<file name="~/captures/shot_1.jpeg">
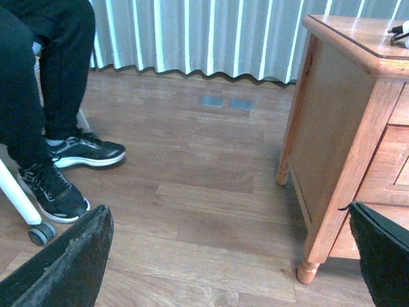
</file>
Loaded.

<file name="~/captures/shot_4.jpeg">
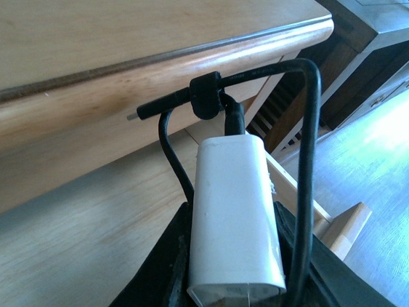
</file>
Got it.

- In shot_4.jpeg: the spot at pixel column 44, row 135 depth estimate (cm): 10.5
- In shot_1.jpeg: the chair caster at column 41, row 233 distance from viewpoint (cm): 71.8
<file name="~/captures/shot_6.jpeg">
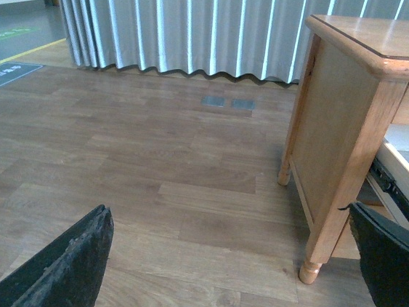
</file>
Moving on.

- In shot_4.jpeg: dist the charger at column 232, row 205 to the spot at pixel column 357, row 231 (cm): 21.2
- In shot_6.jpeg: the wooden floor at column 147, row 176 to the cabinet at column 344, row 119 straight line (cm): 66.6
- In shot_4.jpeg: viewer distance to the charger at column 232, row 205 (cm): 7.4
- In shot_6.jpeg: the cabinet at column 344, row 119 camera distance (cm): 50.5
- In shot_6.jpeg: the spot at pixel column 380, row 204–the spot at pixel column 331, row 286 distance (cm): 27.1
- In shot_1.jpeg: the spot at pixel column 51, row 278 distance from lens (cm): 6.4
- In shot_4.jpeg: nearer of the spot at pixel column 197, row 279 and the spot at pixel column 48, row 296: spot at pixel column 197, row 279
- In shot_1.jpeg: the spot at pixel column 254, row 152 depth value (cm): 114.9
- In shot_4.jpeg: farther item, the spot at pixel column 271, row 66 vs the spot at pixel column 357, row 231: spot at pixel column 357, row 231
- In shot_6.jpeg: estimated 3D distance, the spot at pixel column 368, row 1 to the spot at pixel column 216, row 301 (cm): 160.0
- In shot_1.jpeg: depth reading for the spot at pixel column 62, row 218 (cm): 79.2
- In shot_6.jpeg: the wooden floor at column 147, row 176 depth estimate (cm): 98.9
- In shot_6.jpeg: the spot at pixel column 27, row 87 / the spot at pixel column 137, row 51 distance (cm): 67.7
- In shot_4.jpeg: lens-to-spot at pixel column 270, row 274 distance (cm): 6.4
